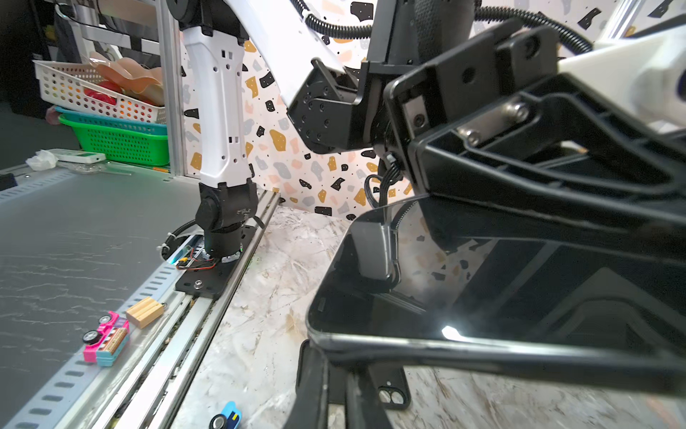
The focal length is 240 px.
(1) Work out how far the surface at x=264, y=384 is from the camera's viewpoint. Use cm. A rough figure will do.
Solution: It's roughly 30 centimetres from the lens.
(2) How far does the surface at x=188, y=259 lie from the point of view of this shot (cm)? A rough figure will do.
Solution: Roughly 43 centimetres.
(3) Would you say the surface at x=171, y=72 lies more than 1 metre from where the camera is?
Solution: no
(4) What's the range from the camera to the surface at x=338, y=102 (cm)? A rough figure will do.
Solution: Its depth is about 20 centimetres.
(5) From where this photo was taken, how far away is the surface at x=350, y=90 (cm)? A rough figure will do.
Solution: 23 centimetres, roughly.
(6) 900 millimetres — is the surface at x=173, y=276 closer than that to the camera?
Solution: yes
